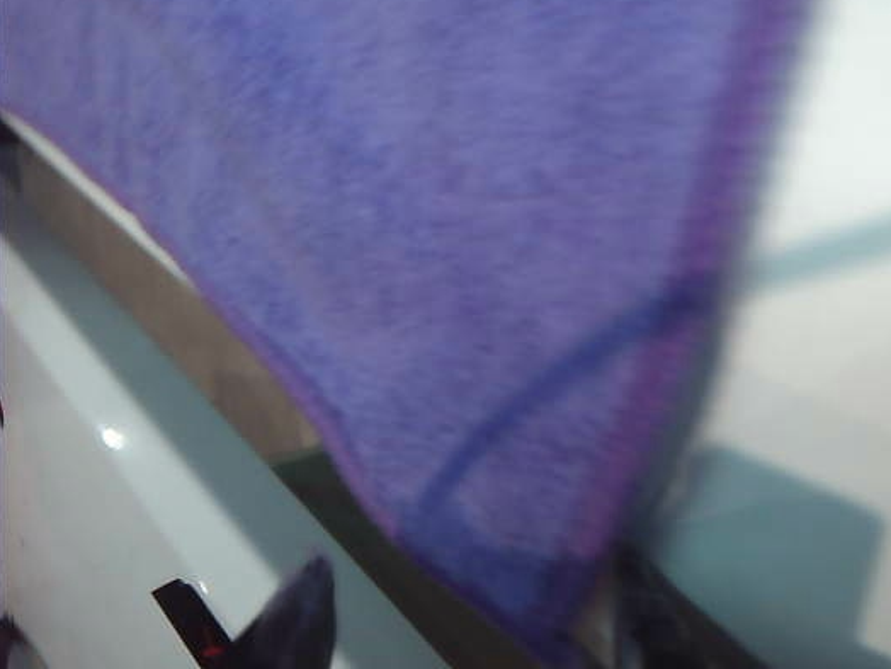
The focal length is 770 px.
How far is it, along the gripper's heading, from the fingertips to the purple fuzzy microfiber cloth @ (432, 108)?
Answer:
approximately 4.1 cm
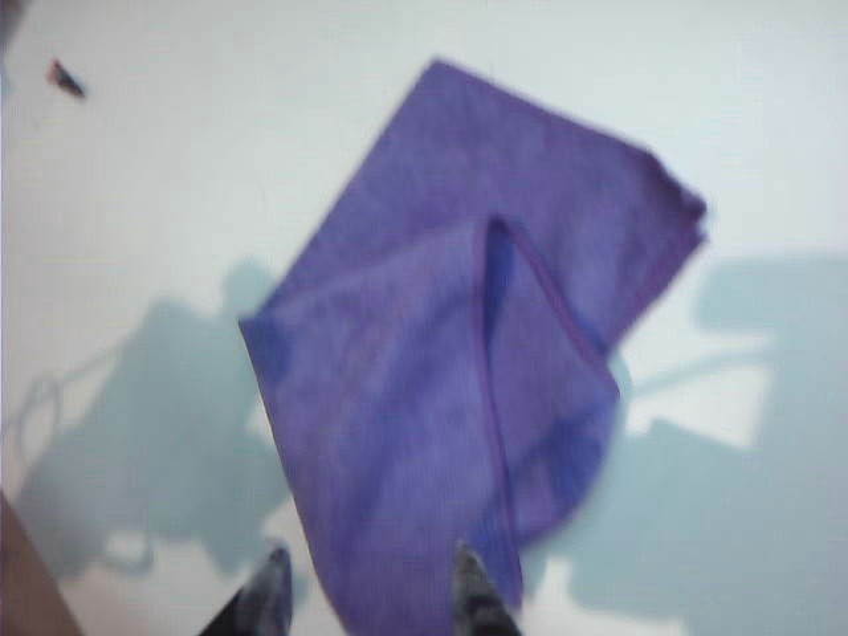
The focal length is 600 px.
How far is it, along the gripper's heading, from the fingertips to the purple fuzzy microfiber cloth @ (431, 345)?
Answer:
approximately 13.3 cm
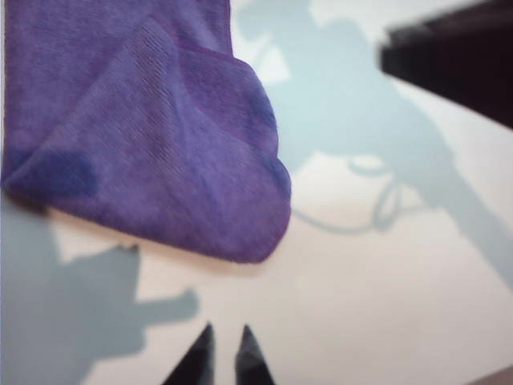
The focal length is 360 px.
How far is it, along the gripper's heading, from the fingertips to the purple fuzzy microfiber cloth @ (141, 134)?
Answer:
approximately 15.2 cm
